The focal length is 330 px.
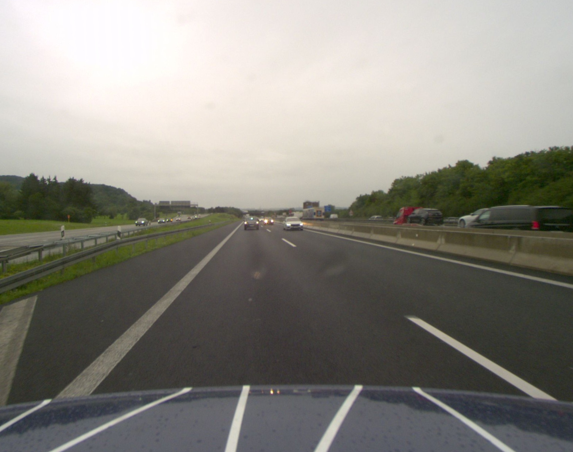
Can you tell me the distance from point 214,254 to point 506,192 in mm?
67775

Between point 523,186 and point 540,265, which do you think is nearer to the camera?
point 540,265

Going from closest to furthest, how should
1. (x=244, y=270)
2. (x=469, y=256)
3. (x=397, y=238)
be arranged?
(x=244, y=270) → (x=469, y=256) → (x=397, y=238)

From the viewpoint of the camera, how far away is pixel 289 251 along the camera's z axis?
15511mm

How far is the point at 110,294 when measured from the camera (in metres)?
7.16

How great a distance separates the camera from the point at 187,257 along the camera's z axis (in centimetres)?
1382

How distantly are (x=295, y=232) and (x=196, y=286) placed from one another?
78.3 ft

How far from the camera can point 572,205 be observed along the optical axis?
4999 centimetres

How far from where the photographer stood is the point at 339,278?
29.2 feet

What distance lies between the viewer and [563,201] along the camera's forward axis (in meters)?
52.2

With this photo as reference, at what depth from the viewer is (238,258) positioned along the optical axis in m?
13.3

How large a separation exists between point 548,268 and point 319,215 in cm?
7222

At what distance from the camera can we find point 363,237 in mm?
21536

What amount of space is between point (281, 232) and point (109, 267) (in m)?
21.6

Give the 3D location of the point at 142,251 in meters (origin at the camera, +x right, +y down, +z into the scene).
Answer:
(-7.27, 1.28, 15.79)

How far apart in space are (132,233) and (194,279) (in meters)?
18.9

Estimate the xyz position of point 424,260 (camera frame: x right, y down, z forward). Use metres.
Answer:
(4.52, 1.16, 11.92)

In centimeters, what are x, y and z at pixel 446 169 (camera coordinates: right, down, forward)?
(3722, -1360, 8443)

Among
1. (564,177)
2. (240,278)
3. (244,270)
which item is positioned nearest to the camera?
(240,278)

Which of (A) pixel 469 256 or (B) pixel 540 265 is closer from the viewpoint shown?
(B) pixel 540 265

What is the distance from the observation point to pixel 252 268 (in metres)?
10.6

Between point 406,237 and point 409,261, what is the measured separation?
4.55 metres

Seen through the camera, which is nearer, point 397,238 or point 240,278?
point 240,278
